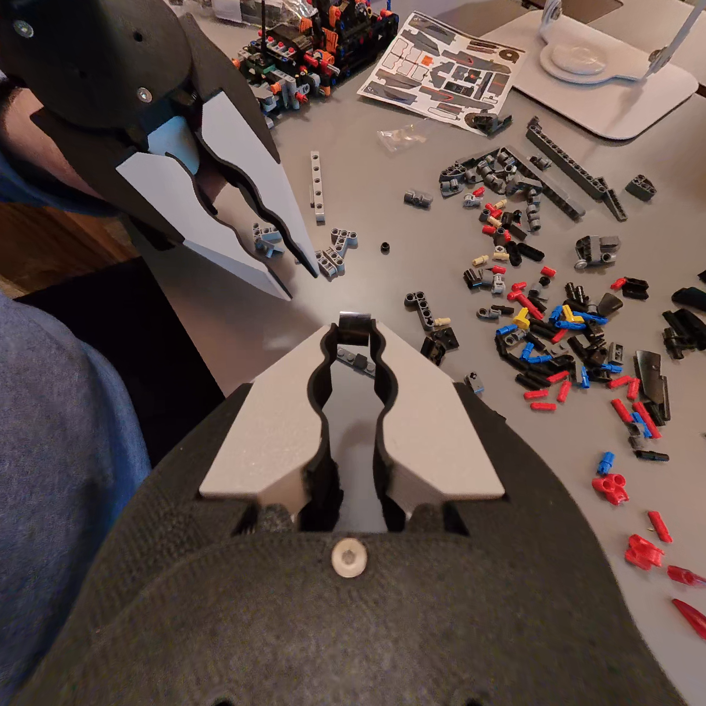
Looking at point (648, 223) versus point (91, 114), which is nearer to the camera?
point (91, 114)

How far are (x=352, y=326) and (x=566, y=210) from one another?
25.0 cm

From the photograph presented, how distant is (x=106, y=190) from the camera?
142mm

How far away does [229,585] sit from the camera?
0.05 meters

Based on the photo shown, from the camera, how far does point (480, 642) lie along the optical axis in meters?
0.04

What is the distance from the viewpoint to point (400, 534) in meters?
0.05

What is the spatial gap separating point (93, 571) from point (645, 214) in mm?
405

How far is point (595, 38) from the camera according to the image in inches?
14.26

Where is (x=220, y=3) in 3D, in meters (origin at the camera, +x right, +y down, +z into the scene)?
(-0.170, -0.450, 0.381)

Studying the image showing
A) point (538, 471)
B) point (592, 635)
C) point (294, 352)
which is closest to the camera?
point (592, 635)

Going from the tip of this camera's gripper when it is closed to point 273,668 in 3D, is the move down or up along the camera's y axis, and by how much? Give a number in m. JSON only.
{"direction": "down", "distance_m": 0.056}

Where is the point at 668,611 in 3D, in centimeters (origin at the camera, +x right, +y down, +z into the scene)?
(16.9, 13.9, 15.9)

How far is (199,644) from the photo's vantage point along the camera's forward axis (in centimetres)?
4.1

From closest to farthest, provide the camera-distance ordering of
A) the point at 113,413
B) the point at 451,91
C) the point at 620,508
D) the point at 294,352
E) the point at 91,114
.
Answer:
the point at 294,352
the point at 91,114
the point at 620,508
the point at 113,413
the point at 451,91

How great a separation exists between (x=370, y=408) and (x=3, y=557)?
0.19 metres

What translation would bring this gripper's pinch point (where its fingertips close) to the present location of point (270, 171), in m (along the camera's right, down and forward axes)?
(-0.047, -0.087, 0.014)

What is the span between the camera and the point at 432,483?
6.5 centimetres

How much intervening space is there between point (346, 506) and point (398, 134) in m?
0.34

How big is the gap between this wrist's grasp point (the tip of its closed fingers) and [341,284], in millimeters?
98

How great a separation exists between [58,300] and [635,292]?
0.56m

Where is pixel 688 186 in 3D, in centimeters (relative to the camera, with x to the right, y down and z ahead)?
(31.1, -15.5, 27.5)

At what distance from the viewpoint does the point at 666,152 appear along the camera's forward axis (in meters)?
0.29

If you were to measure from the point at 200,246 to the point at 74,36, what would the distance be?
93 millimetres

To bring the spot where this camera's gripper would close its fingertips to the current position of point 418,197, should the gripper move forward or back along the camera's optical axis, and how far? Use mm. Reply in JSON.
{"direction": "forward", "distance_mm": 113}

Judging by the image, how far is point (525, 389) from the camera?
20.6 centimetres

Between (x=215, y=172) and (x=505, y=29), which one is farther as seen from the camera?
(x=505, y=29)

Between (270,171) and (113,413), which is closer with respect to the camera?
(270,171)
